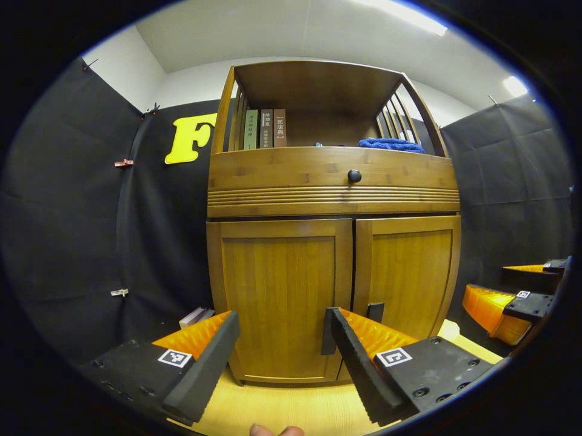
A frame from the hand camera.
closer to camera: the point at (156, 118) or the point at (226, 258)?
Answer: The point at (226, 258)
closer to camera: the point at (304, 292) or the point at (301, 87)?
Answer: The point at (304, 292)
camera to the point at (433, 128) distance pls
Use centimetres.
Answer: 34.3 cm
